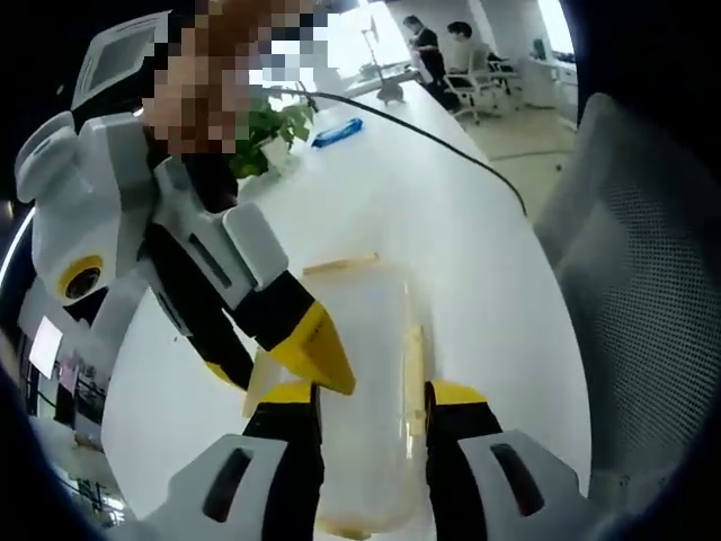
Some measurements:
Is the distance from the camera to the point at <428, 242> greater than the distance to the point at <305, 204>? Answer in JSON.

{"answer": false}

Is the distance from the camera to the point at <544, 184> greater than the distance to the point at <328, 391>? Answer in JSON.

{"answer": true}

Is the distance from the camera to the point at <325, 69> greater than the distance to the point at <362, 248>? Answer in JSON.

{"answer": true}

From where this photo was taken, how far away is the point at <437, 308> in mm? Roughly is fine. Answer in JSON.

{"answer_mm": 212}

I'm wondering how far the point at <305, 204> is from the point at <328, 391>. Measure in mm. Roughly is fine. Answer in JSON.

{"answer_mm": 363}

